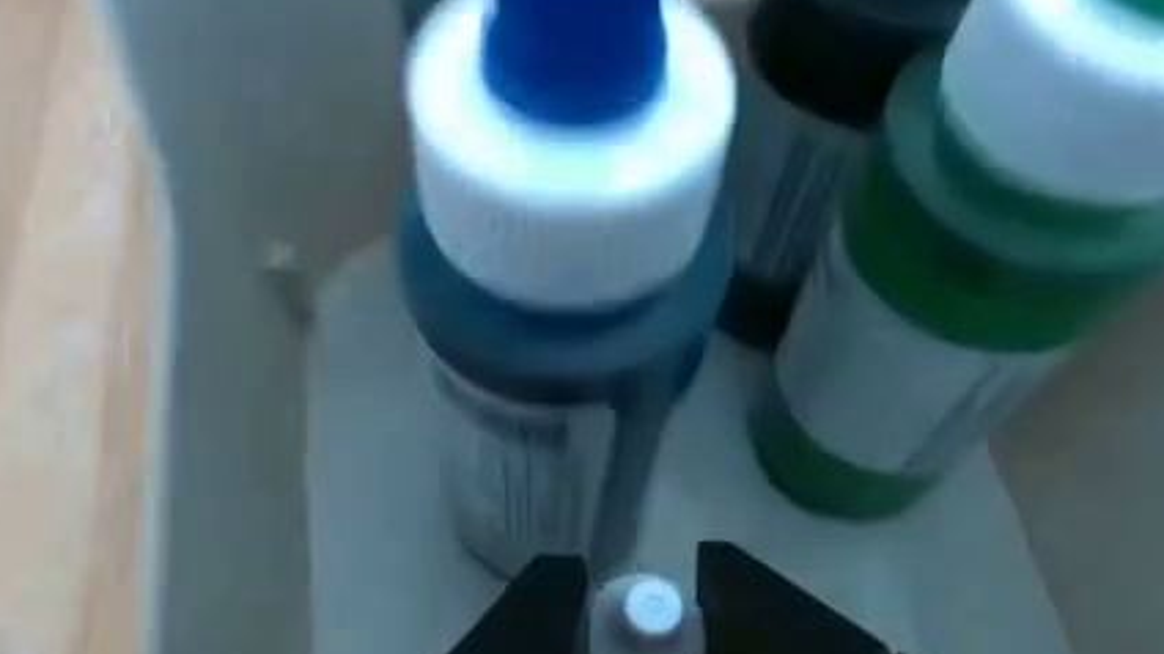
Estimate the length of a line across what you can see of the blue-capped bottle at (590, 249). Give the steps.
True size ≈ 3.2 cm
Edges: (399, 243), (728, 255)
Size in pixels = √((728 - 399)² + (255 - 243)²) = 329 px
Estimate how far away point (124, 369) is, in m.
0.172
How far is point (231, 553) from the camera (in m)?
0.122
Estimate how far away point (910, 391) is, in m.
0.115
